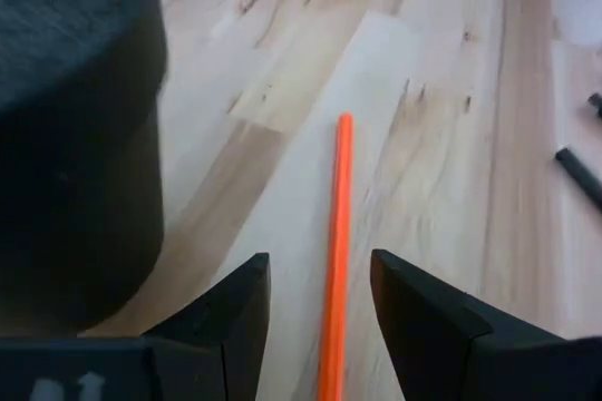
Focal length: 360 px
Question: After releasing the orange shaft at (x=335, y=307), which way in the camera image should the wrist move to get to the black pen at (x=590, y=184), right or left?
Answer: right

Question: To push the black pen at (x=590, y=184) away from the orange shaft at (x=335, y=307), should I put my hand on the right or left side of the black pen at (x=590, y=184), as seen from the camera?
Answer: left

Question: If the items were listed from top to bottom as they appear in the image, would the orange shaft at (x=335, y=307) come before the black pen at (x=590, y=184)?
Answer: no

